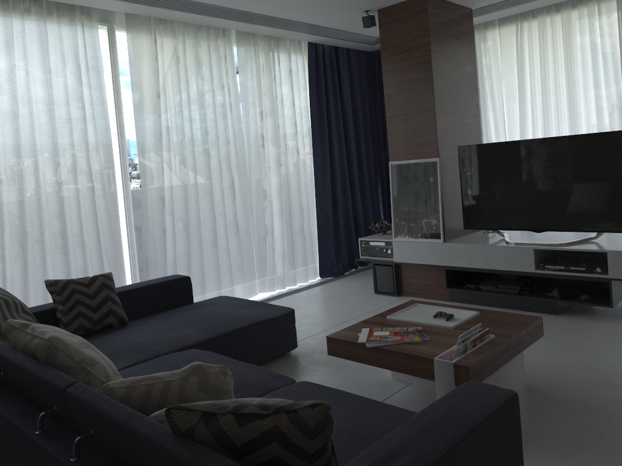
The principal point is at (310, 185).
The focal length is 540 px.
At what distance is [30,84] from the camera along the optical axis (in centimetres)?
380

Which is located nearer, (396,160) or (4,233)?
(4,233)

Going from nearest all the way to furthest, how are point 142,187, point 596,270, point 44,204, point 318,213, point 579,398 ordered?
1. point 579,398
2. point 596,270
3. point 44,204
4. point 142,187
5. point 318,213

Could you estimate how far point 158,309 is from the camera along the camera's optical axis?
3.74 metres

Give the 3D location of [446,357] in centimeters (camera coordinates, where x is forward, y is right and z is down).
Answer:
(238, 60, 76)

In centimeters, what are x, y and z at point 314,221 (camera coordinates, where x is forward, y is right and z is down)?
(581, 4, 40)

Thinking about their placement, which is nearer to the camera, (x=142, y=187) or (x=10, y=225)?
(x=10, y=225)

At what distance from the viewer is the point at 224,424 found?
1.24 metres

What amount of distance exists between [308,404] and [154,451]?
396mm

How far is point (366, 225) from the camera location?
6.41 m

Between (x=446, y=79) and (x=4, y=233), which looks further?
(x=446, y=79)

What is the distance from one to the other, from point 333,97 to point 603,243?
3207 millimetres

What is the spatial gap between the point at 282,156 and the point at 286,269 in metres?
1.15

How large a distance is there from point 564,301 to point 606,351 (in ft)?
2.16

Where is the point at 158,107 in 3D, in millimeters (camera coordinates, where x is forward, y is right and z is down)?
(4399, -1248, -636)

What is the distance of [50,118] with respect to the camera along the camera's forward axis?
3851 millimetres

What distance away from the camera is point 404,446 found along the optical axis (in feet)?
4.35

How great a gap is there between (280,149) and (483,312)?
3021 mm

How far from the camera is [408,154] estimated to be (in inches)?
182

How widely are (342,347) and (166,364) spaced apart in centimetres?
87

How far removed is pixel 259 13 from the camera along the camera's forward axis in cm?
455

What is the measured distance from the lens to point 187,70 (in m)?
4.73

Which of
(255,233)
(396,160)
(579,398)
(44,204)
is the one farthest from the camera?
(255,233)
